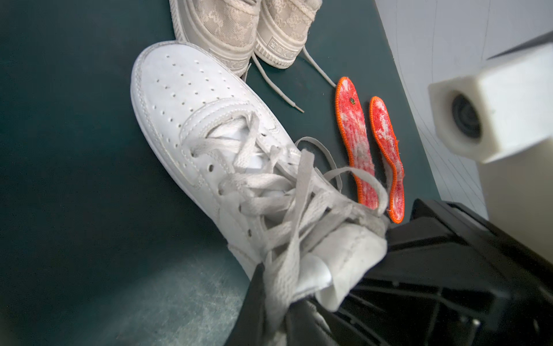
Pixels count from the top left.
How far away from the viewer does point column 250, row 309 sit in cm? Return JSON.
=> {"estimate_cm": 6.8}
How far away from the viewer does point column 104, row 278 sit in cm? Return JSON.
=> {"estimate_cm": 13.3}
How far away from the viewer does point column 62, row 206 sit in cm? Return JSON.
=> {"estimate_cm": 12.9}
How far away from the viewer does point column 115, row 206 sit in cm? Return JSON.
=> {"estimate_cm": 14.4}
